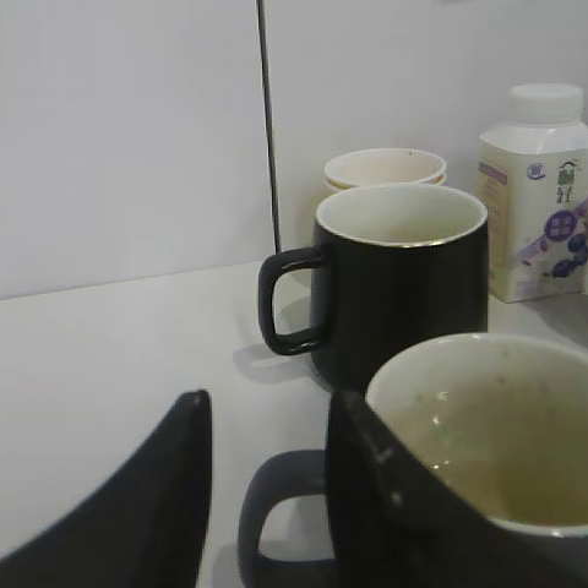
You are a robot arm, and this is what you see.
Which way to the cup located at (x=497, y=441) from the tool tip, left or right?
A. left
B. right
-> B. right
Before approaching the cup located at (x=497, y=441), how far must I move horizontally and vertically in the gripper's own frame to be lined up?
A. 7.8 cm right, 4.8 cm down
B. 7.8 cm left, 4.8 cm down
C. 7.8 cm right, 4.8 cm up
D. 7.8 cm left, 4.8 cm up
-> A. 7.8 cm right, 4.8 cm down
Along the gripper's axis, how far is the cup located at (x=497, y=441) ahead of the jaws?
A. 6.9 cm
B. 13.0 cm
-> A. 6.9 cm
